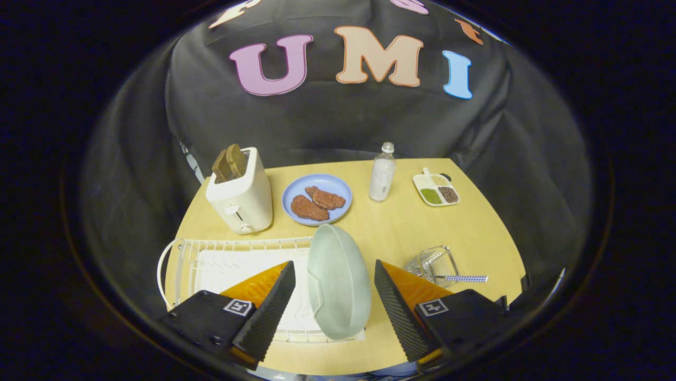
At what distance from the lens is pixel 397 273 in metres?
0.114

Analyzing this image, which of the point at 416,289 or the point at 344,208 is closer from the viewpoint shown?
the point at 416,289

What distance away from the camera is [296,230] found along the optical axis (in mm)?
433

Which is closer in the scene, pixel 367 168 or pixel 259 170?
pixel 259 170

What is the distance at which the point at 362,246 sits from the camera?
1.328 ft

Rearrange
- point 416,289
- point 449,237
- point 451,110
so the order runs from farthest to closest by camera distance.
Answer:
point 451,110
point 449,237
point 416,289

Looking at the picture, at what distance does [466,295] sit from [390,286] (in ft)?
0.174

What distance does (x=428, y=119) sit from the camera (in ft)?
2.098

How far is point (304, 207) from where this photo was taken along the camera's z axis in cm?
47.4

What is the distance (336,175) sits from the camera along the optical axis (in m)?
0.614

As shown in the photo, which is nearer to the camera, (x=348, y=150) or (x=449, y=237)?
(x=449, y=237)

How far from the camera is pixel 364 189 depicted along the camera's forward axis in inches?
22.00

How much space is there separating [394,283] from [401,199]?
0.458 meters

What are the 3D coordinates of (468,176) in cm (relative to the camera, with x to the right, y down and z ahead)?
(79.1, -15.1, 86.7)

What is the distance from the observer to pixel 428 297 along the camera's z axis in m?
0.076

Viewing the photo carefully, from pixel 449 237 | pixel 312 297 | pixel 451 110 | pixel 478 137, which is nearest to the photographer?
pixel 312 297

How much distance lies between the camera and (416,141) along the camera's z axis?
72.8 cm

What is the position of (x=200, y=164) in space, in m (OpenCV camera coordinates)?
(-0.778, -0.209, 0.697)

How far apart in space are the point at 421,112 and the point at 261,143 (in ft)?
2.386

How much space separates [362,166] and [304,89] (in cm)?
41.7

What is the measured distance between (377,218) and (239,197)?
1.166ft

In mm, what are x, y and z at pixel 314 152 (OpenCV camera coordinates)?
(-128, -239, 763)

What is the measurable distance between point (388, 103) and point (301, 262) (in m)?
0.712
